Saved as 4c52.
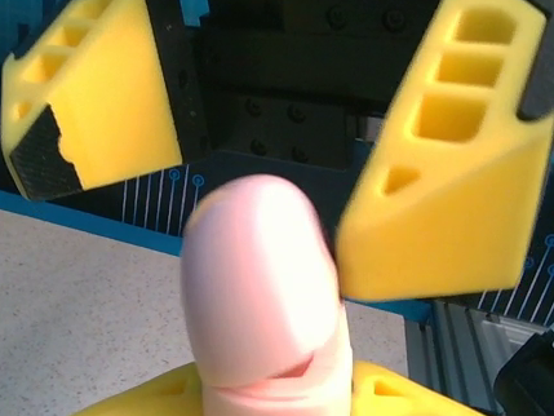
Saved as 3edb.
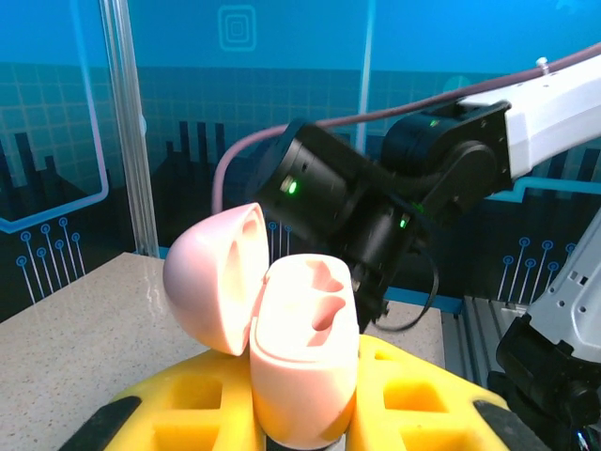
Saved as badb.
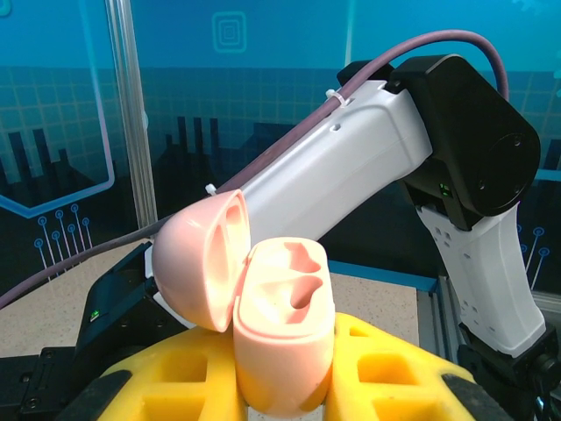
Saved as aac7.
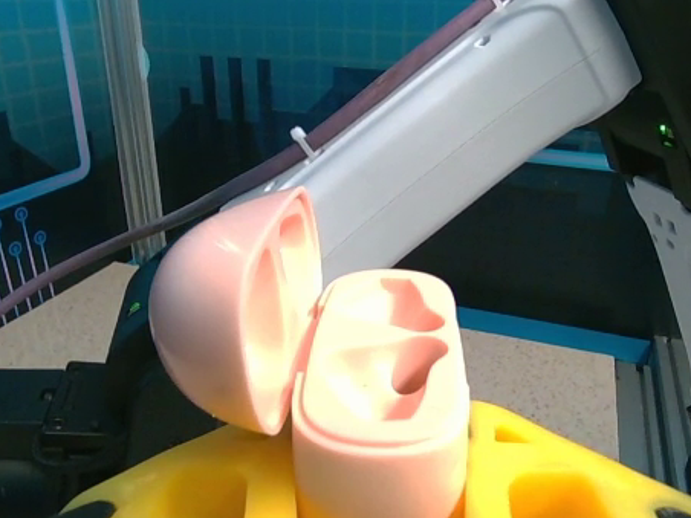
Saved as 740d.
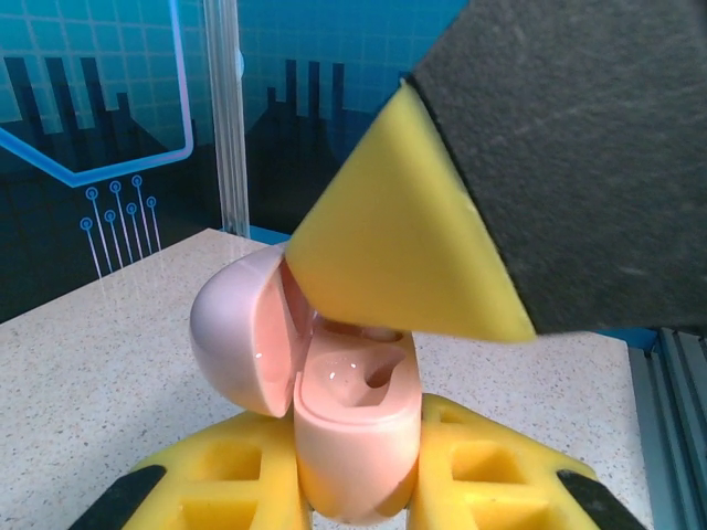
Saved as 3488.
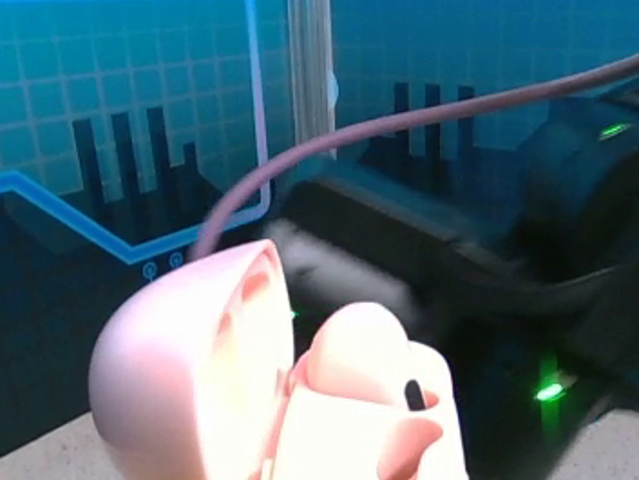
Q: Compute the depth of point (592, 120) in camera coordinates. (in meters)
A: 0.214 m.
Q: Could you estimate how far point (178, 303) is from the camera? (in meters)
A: 0.068 m.
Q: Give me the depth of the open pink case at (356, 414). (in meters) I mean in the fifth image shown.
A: 0.060 m.
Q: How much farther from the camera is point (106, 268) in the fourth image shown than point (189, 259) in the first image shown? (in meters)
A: 0.817 m.
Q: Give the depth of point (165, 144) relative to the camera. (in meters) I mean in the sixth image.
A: 0.774 m.
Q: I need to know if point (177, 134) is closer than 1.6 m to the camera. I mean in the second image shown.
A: Yes.
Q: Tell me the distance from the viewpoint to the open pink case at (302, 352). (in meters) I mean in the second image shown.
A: 0.061 m.
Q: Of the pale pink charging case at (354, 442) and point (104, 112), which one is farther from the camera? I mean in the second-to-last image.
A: Point (104, 112).
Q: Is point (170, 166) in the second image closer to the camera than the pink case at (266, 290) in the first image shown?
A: No.
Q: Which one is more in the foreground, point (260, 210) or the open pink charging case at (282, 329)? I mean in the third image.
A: The open pink charging case at (282, 329).
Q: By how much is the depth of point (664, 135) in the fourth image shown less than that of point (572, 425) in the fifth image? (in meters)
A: 0.180 m.
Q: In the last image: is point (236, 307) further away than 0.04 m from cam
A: Yes.
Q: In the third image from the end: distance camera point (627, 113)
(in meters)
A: 0.258 m.
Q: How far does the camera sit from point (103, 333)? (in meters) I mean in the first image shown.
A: 0.522 m.
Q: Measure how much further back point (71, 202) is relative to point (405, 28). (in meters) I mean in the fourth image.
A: 0.133 m.
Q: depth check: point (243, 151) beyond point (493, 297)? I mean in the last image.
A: Yes.
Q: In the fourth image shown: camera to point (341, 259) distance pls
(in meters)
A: 0.233 m.
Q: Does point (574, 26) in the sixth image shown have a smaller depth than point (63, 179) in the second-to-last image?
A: No.
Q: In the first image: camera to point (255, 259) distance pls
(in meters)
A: 0.062 m.
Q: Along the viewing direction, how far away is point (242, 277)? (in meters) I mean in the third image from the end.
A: 0.063 m.
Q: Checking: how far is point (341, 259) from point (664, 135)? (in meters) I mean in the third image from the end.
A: 0.146 m.
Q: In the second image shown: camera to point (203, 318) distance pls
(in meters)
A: 0.063 m.
